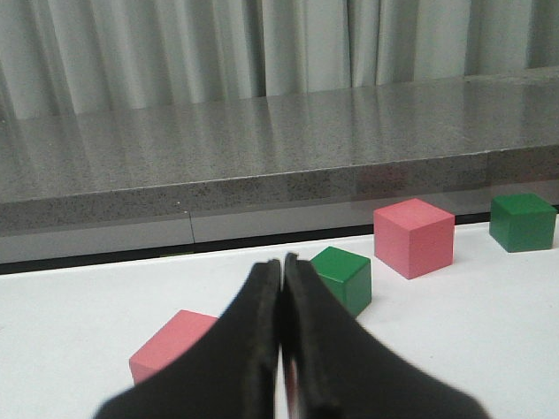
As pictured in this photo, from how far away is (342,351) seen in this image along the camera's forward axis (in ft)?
0.246

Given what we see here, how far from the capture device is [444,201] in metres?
0.551

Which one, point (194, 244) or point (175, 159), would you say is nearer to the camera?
point (194, 244)

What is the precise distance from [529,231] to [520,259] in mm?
32

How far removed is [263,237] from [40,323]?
26.3 centimetres

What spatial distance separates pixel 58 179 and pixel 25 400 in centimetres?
31.3

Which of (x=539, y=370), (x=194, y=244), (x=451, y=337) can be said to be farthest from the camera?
(x=194, y=244)

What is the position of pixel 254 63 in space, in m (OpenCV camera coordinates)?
(-0.064, -0.371, 1.086)

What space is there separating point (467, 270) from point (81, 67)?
0.992 m

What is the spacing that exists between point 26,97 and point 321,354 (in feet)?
3.986

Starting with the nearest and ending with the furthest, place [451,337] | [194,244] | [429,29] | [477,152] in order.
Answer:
[451,337] → [477,152] → [194,244] → [429,29]

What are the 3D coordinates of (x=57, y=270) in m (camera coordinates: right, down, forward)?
(-0.277, 0.076, 0.553)

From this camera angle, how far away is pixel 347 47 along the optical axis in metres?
1.070

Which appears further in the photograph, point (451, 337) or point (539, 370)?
point (451, 337)

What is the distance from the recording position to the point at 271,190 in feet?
1.744

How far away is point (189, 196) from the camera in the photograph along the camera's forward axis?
0.531 metres

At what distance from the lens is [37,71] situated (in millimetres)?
1068

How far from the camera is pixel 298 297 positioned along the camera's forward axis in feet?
0.323

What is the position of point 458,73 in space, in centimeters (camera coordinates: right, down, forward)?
(46.1, -35.0, 110.8)

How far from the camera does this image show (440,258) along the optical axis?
46.9 centimetres

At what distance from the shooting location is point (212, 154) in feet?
2.075

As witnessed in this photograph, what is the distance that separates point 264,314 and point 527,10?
4.128ft

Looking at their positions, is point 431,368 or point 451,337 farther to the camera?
point 451,337
